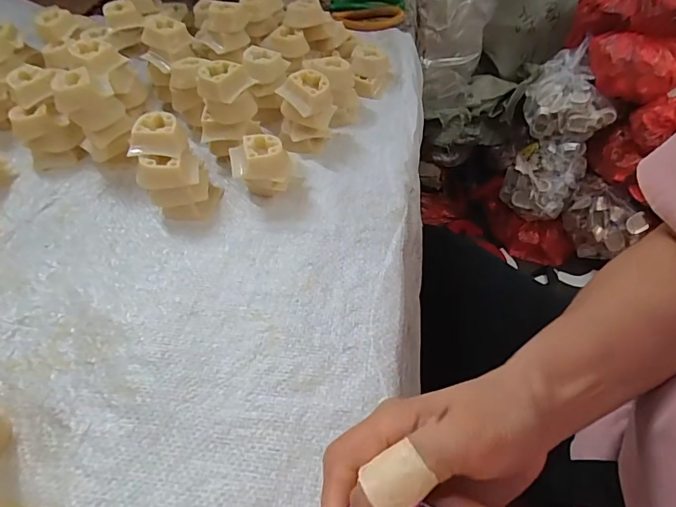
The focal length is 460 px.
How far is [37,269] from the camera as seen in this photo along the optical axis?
367 mm

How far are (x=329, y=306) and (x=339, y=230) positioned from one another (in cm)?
7.0

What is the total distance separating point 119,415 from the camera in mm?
286

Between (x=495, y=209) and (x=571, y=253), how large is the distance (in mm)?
237

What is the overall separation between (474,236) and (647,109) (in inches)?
20.21

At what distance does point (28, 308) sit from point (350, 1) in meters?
0.534

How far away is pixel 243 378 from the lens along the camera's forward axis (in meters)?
0.295

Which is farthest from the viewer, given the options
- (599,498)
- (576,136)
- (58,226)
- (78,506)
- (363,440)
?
(576,136)

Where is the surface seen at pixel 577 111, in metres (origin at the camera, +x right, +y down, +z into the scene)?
(0.577, -0.342, 1.052)

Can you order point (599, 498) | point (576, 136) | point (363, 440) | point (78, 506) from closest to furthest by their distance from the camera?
point (363, 440)
point (78, 506)
point (599, 498)
point (576, 136)

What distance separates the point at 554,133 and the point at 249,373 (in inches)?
42.17

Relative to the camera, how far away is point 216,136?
16.14 inches

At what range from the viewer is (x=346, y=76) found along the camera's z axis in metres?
0.445

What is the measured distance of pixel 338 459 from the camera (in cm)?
18.9

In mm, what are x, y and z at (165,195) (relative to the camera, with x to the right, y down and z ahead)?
(-132, -45, 374)

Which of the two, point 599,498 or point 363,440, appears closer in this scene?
point 363,440

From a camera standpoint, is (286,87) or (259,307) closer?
(259,307)

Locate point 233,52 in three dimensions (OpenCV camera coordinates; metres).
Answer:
(-0.104, -0.206, 0.481)

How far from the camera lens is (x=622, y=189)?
1.055m

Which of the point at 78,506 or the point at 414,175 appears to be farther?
the point at 414,175

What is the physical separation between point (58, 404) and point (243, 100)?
0.254m

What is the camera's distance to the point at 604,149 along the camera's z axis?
107.7cm

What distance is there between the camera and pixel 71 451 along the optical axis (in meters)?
0.273
